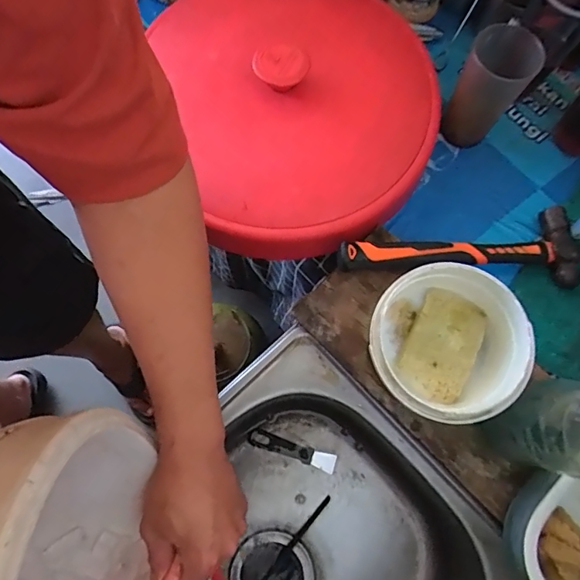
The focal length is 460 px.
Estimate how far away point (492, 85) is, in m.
0.51
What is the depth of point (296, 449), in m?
0.63
